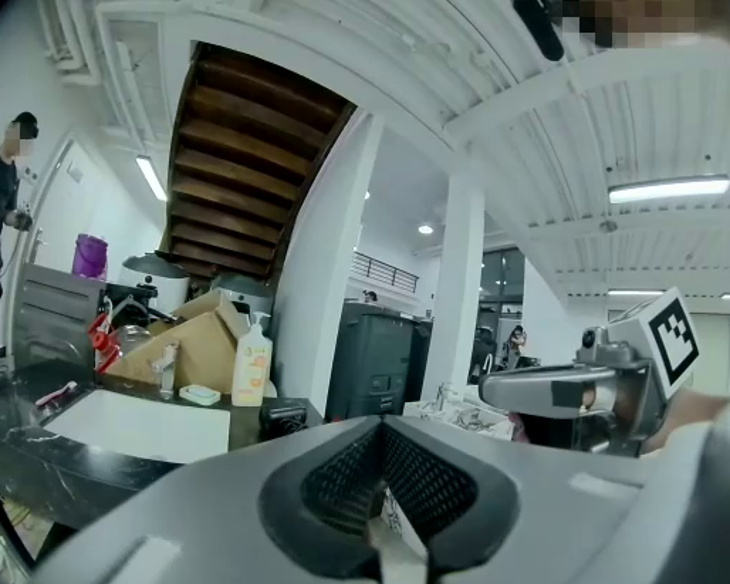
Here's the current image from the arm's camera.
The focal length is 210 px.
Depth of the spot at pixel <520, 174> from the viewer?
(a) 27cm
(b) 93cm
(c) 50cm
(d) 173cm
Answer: (d)
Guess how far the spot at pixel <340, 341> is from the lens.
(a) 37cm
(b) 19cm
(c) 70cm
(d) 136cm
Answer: (d)
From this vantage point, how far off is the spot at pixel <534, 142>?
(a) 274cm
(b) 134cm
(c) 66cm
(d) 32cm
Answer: (b)
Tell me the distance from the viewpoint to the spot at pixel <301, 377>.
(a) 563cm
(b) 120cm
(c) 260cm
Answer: (b)
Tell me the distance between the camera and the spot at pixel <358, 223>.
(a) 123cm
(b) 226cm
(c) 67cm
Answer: (a)
